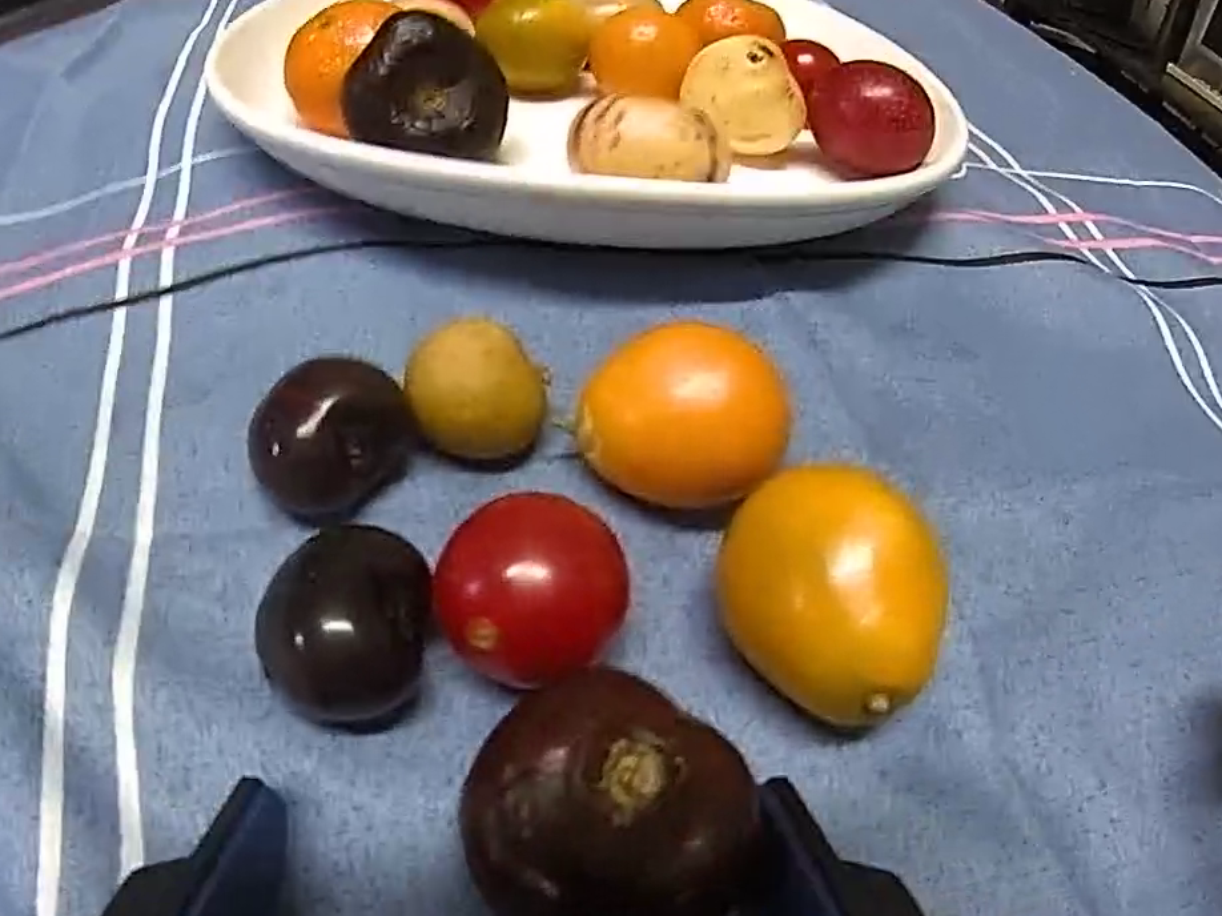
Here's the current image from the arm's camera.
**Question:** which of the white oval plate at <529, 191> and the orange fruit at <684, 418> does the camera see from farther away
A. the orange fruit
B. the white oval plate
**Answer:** B

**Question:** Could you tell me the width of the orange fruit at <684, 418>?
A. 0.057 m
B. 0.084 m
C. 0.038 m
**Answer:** C

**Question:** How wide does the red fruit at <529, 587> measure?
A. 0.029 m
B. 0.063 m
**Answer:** A

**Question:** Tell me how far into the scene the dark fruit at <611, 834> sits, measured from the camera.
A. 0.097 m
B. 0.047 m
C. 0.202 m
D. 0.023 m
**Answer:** A

